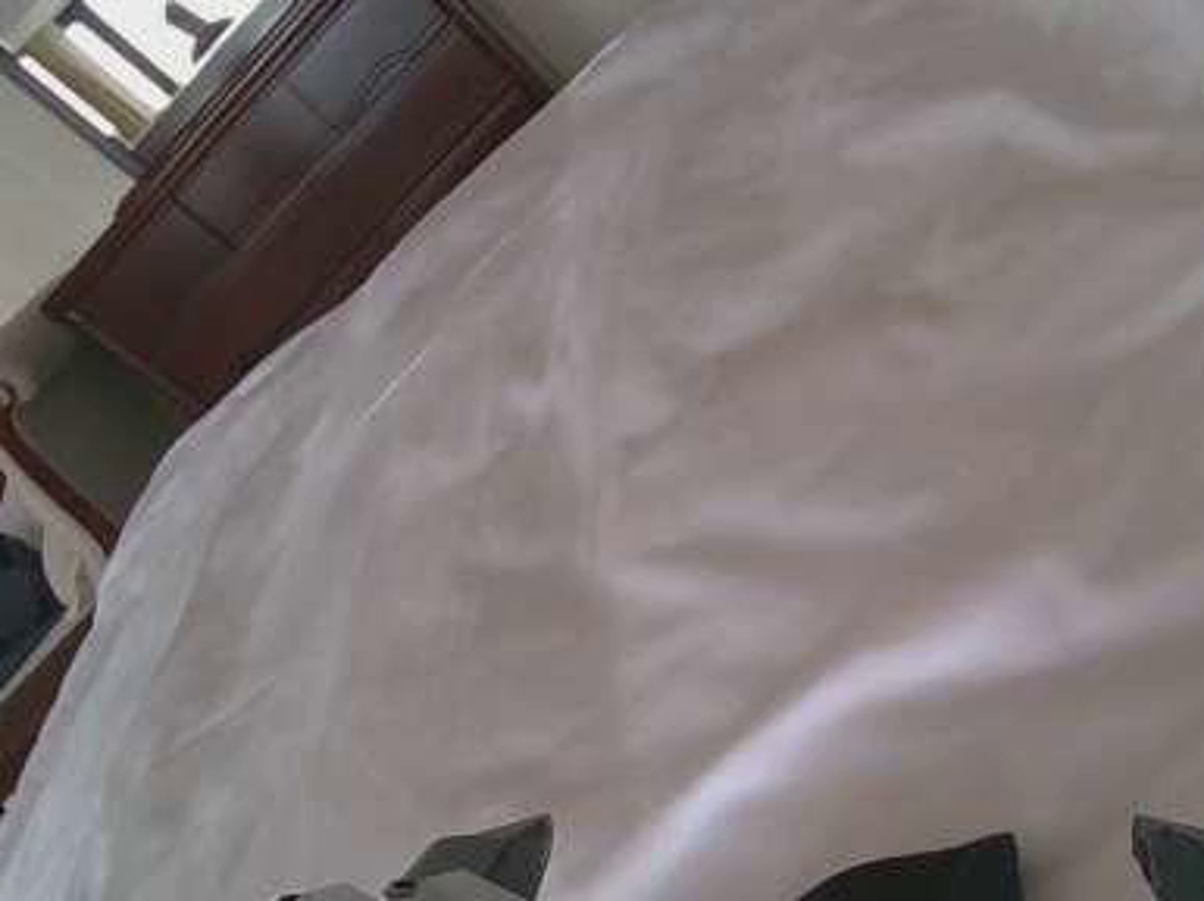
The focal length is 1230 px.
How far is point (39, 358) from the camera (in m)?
2.631
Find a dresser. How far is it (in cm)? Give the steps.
Position in the image: (379, 89)
Edge pixels: (117, 352), (467, 3)
Apparent size = √((467 - 117)² + (352 - 3)²) = 494 px
Actual size ≈ 112.2 cm
Depth = focal length · actual size / apparent size = 1230 · 112.2 / 494 = 279.4 cm
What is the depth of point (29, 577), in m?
2.996
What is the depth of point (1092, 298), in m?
0.384
